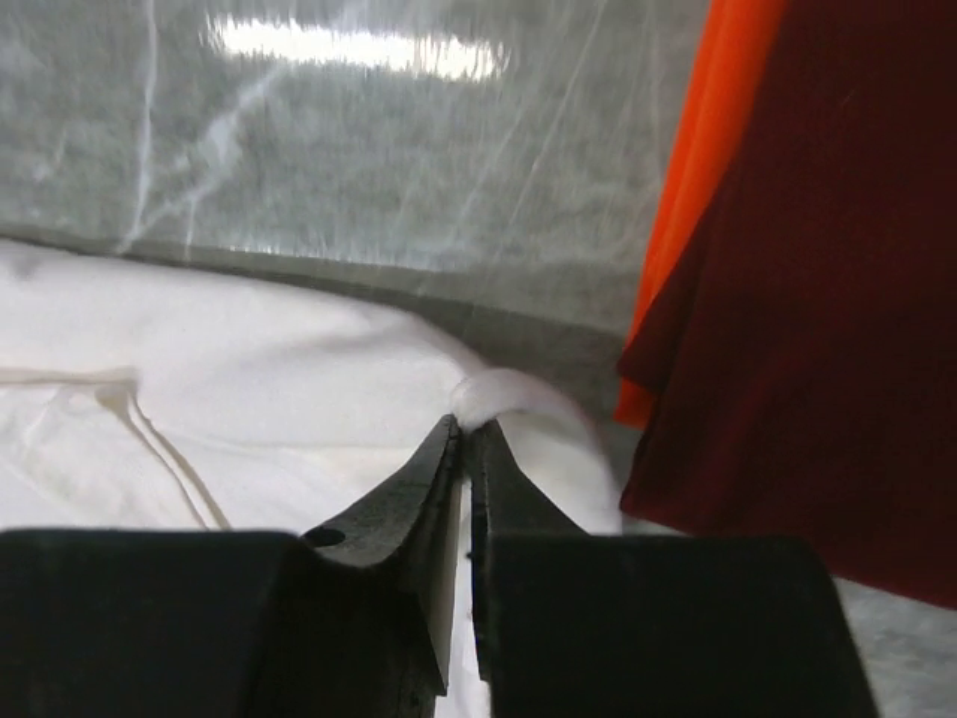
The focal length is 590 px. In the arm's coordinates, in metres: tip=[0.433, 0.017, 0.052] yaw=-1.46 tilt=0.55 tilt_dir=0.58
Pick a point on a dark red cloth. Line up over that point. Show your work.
Dark red cloth: at (793, 347)
Spot straight below the gripper: (507, 369)
Gap right in the image ≈ 0.068 m
Gap up in the image ≈ 0.033 m
Image right, in the arm's axes = (cos(yaw), sin(yaw)) = (cos(-1.46), sin(-1.46)) = (0.111, -0.994)
Image up, in the arm's axes = (-sin(yaw), cos(yaw)) = (0.994, 0.111)
Move = gap right × image right + gap up × image up = 0.068 × (0.111, -0.994) + 0.033 × (0.994, 0.111) = (0.040, -0.064) m
Target = tip + move = (0.433, 0.017) + (0.040, -0.064) = (0.473, -0.047) m
Distance to move = √(0.040² + (-0.064)²) = 0.075 m
Lined up to begin with (within 0.02 m)? 0.075 ≥ 0.02, so no
